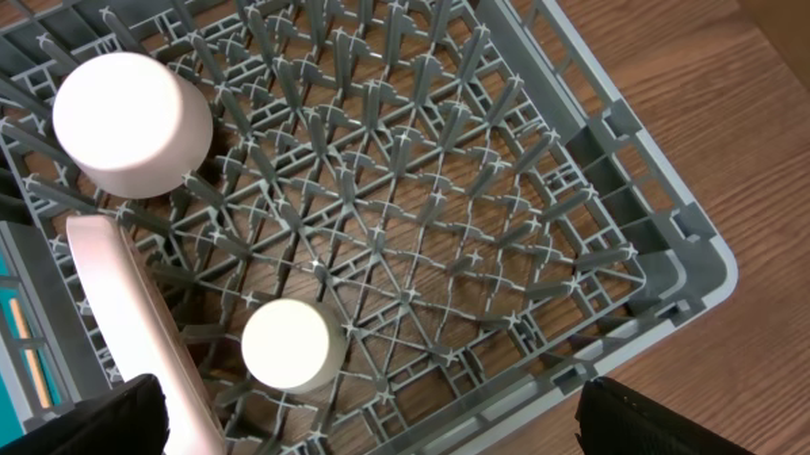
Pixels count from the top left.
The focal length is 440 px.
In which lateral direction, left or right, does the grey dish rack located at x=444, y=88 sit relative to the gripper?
Right.
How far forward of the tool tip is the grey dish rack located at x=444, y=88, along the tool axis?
About 379 millimeters.
